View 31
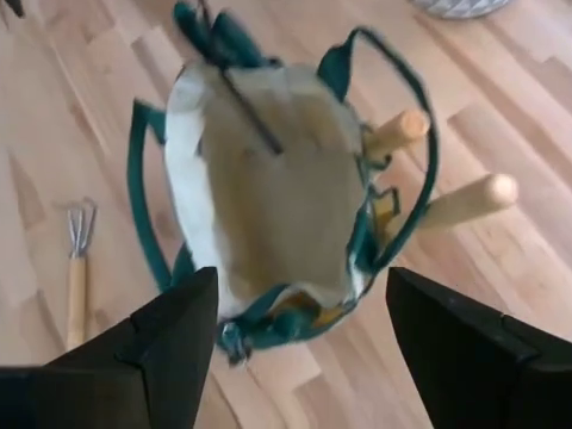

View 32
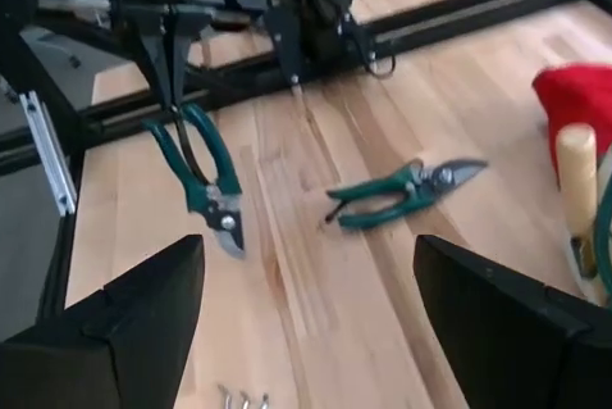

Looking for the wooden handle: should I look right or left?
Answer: Right.
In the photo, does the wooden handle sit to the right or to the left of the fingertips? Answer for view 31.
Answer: Left.
